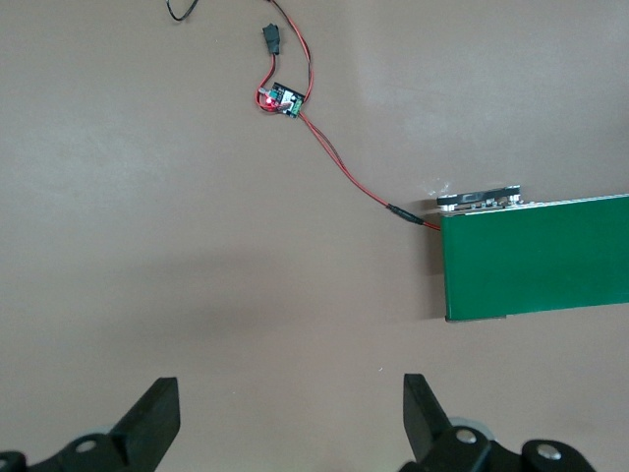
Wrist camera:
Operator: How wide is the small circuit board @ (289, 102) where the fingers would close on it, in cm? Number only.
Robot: 3.6
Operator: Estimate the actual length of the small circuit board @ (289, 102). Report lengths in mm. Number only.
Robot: 51
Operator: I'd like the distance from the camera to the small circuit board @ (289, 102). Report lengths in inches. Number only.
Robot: 21.6
